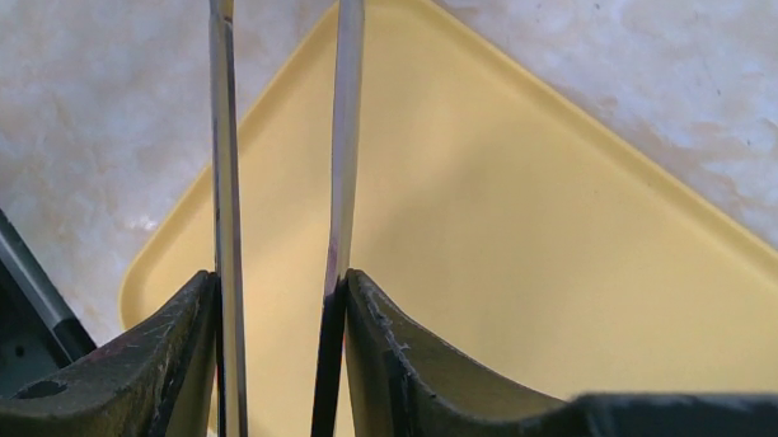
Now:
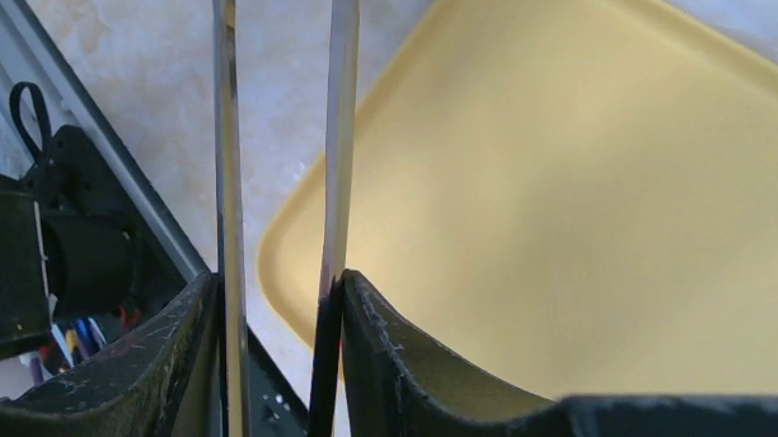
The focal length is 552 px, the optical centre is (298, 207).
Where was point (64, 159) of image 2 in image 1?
out of view
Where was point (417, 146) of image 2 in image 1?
[285, 184]
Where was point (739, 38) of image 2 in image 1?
[571, 95]
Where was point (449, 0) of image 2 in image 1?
[316, 40]
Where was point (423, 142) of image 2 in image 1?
[291, 180]
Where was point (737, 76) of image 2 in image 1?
[570, 130]
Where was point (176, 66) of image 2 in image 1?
[33, 87]
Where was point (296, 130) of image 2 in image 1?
[164, 162]
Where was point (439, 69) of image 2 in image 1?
[307, 107]
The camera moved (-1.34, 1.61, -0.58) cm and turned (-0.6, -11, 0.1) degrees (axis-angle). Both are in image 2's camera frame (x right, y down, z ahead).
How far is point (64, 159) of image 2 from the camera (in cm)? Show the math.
Same point in image 1: out of view, so can't triangulate
Estimated depth ~ 37.3 cm
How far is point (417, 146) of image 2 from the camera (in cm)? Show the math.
Same point in image 1: (285, 184)
Lens distortion: small
With the camera's turn undone = (285, 184) rotated by (0.6, 11, -0.1) degrees = (392, 178)
Shift in y = 178 - 146 = 32 px
Pixels from centre = 178 - 207 = -29 px
Depth = (focal length * move down - pixels from centre * move ahead) / shift = (552 * 1.61 - (-29) * (-0.58)) / 32 = (888.72 - 16.82) / 32 = 871.9 / 32 = 27.2 cm
